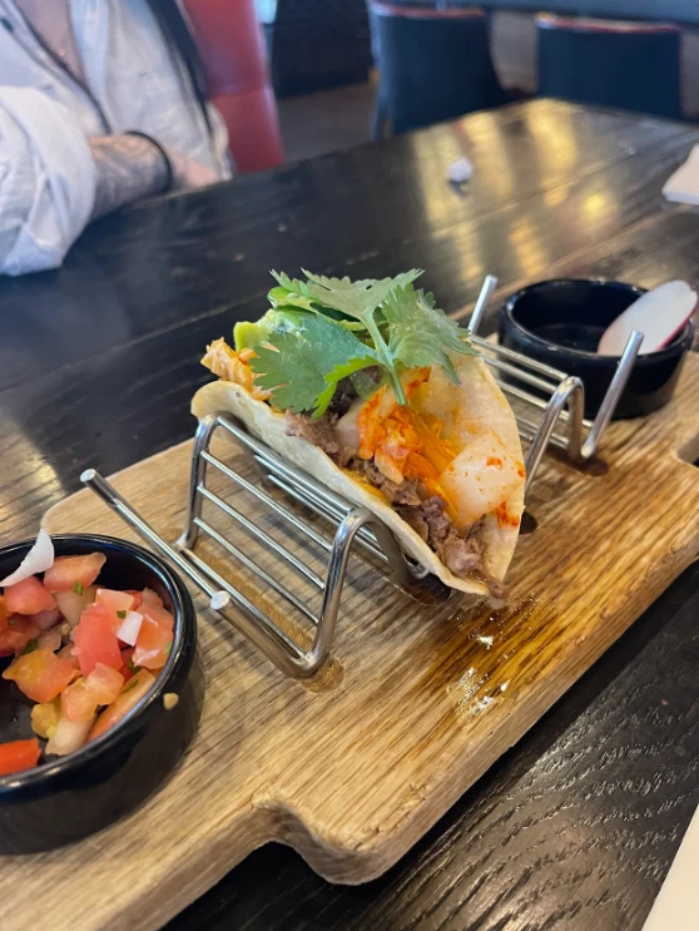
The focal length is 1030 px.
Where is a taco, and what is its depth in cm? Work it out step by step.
Pixel: (382, 415)
Endpoints: (267, 312), (515, 535)
Size in pixels = √((515 - 267)² + (535 - 312)²) = 334 px
Real size ≈ 10.8 cm
Distance = focal length × real size / size in pixels = 1030 × 10.8 / 334 = 33.3 cm
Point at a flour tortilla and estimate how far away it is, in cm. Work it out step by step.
Pixel: (432, 397)
Endpoints: (192, 400), (522, 488)
Size in pixels = √((522 - 192)² + (488 - 400)²) = 342 px
Real size ≈ 11.5 cm
Distance = focal length × real size / size in pixels = 1030 × 11.5 / 342 = 34.6 cm
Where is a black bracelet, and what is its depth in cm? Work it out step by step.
Pixel: (162, 153)
Endpoints: (137, 129), (172, 188)
Size in pixels = √((172 - 137)² + (188 - 129)²) = 69 px
Real size ≈ 4.6 cm
Distance = focal length × real size / size in pixels = 1030 × 4.6 / 69 = 68.7 cm
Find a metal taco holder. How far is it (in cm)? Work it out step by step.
Pixel: (340, 513)
Endpoints: (189, 577), (636, 355)
Size in pixels = √((636 - 189)² + (577 - 355)²) = 499 px
Real size ≈ 17.3 cm
Distance = focal length × real size / size in pixels = 1030 × 17.3 / 499 = 35.7 cm
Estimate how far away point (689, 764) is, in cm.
30.3
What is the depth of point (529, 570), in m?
0.353
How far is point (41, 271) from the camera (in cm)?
58.4
